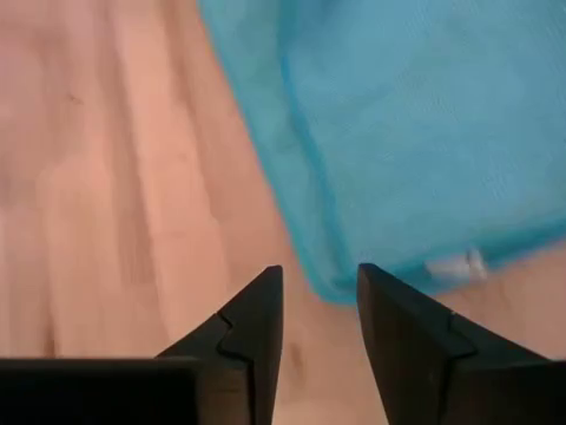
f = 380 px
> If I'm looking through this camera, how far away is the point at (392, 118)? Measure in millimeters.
172 millimeters
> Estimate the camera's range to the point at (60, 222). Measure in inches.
10.2 inches
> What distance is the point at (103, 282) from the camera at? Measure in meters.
0.237 meters
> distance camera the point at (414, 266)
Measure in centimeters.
16.1 centimeters
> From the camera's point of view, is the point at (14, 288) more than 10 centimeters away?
yes
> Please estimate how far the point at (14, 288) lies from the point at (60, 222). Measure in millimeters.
65 millimeters
